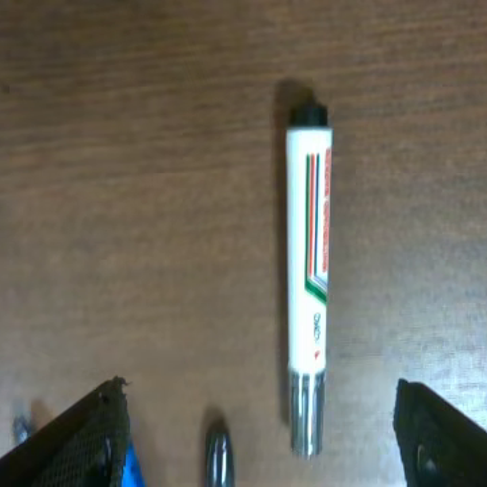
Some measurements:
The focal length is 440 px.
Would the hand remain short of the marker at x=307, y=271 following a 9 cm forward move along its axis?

no

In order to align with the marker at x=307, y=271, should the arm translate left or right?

right

